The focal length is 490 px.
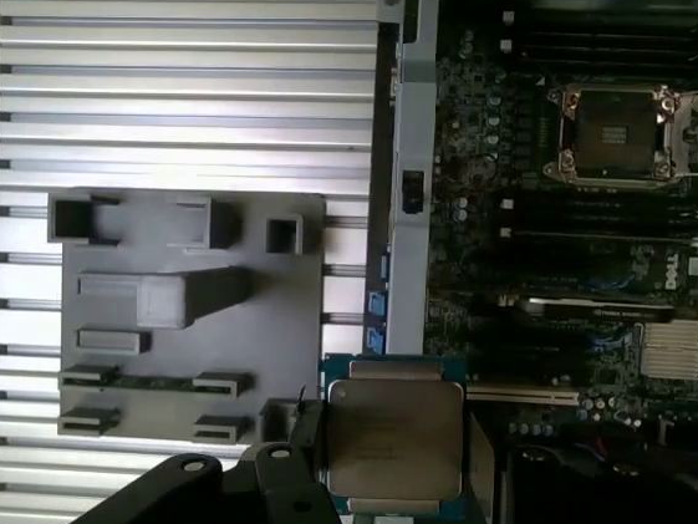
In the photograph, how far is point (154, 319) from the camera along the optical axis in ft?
0.871

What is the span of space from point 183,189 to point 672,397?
420mm

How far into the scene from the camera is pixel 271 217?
36.2cm

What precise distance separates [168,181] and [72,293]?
123mm

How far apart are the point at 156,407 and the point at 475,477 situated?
340 millimetres

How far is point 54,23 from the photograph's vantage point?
1.363 feet

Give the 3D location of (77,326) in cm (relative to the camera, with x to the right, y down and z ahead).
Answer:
(-22.6, 5.4, 41.0)

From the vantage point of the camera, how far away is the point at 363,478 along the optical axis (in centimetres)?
15.6

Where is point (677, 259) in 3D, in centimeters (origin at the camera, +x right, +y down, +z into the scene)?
(24.9, -0.2, 36.6)

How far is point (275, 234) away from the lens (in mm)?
374

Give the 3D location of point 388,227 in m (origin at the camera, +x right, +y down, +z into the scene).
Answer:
(0.031, -0.027, 0.378)

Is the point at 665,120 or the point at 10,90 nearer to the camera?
the point at 665,120

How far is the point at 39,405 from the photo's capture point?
1.389 ft

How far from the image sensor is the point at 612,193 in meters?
0.366

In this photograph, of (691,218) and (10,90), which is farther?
(10,90)

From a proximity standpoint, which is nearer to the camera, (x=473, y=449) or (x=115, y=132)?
(x=473, y=449)

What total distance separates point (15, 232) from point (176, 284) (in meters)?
0.252

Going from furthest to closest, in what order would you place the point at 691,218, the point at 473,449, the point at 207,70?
the point at 207,70
the point at 691,218
the point at 473,449

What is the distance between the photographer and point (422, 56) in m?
0.240

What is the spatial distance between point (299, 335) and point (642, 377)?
0.881 feet

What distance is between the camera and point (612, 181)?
0.366m

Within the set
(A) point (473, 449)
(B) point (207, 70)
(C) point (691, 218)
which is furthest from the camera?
(B) point (207, 70)

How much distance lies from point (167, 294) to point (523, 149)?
0.877 ft
